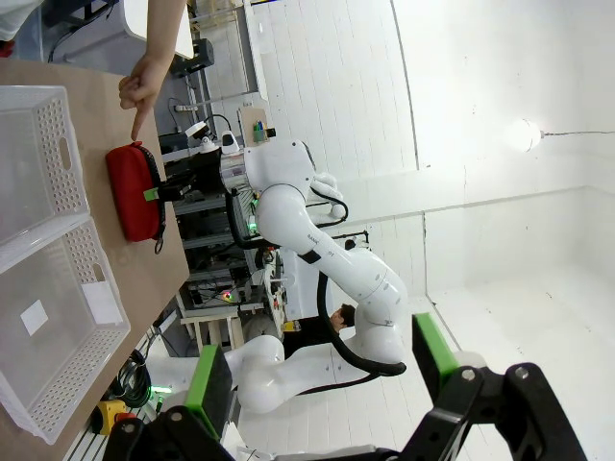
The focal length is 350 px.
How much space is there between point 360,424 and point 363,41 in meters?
4.052

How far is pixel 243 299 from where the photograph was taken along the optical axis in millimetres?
2757

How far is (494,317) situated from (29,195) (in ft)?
14.464

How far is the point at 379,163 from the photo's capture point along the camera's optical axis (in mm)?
4128

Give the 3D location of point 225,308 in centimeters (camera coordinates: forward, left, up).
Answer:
(269.5, 66.2, -58.1)

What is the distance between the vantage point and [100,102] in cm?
61.9

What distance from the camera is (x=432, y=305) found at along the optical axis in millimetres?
4372

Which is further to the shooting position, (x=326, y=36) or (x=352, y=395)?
(x=326, y=36)

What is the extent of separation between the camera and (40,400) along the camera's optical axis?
0.349 meters

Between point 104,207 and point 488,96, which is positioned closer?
point 104,207

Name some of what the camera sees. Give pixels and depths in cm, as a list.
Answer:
- baskets (57, 326): 43.7 cm
- pouch (133, 192): 66.1 cm

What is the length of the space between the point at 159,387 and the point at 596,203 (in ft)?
17.373

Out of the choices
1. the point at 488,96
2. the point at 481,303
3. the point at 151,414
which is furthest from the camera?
the point at 481,303

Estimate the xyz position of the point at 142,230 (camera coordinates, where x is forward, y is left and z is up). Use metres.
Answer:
(0.696, 0.357, 0.011)

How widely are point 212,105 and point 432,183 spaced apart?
285.2cm

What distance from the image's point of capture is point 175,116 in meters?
3.105

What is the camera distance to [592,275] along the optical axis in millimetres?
3709

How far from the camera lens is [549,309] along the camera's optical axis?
3.479 metres
